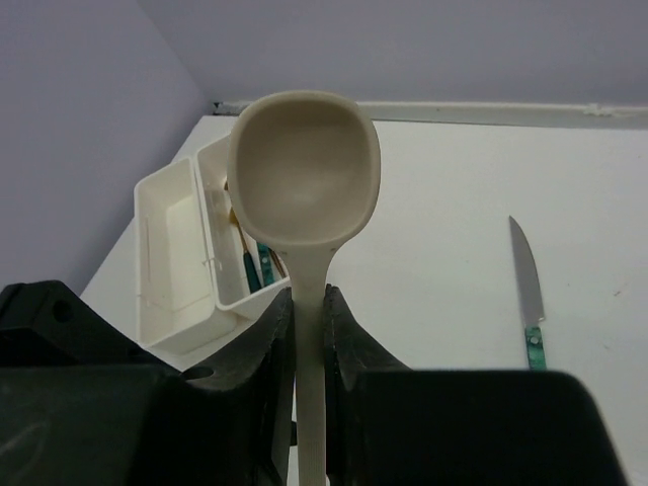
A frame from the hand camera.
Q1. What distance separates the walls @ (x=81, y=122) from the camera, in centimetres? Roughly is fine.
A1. 58

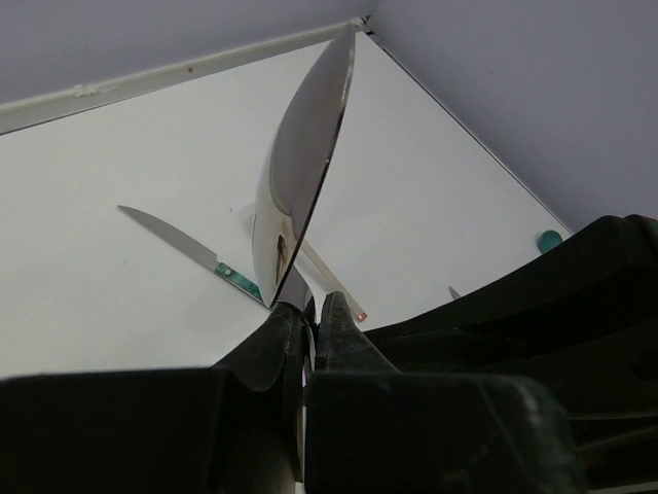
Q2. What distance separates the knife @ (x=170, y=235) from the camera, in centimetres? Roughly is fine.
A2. 42

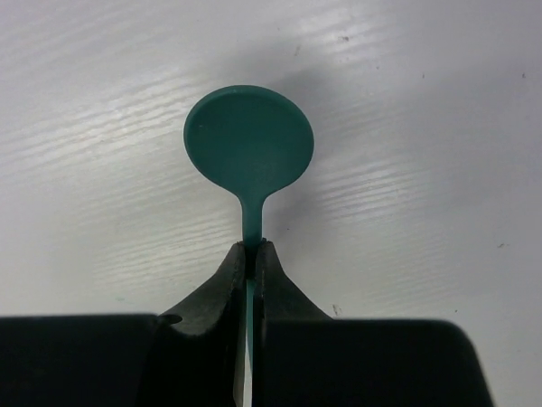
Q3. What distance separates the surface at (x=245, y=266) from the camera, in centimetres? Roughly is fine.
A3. 11

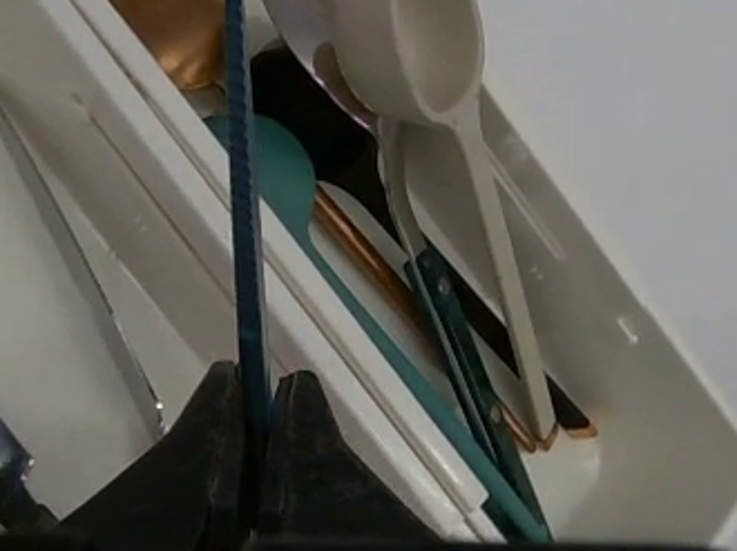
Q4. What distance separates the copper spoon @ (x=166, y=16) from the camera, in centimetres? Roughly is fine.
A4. 26

